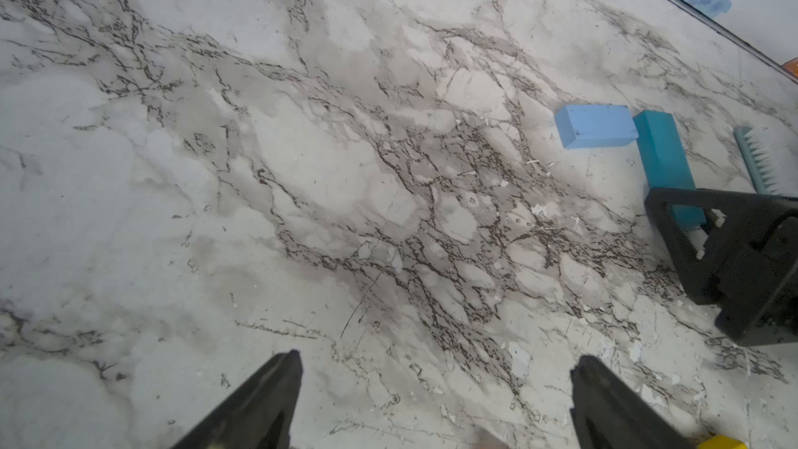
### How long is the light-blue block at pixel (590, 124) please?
63 mm

